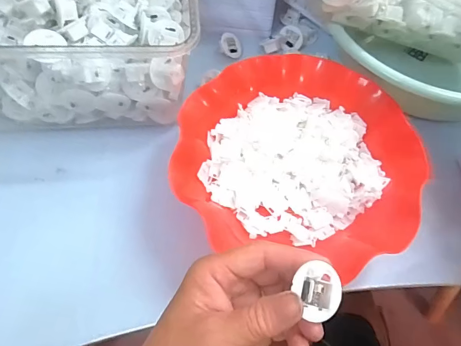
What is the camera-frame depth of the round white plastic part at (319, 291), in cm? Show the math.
Opposite edges: (316, 260), (316, 323)
Actual size parallel to the image plane: about 3.8 cm
Apparent size = 323 - 260 = 63 px
Focal length: about 370 px
Depth = focal length * actual size / apparent size = 370 * 3.8 / 63 = 22.3 cm
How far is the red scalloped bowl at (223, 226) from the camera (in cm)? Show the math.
Opposite edges: (168, 169), (430, 169)
Actual size parallel to the image plane: about 26.0 cm
Apparent size = 430 - 168 = 262 px
Depth = focal length * actual size / apparent size = 370 * 26.0 / 262 = 36.7 cm
